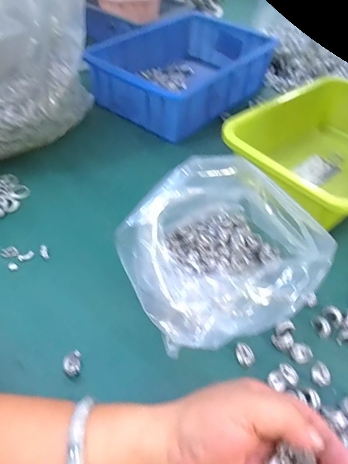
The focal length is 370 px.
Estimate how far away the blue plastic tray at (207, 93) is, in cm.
63.4
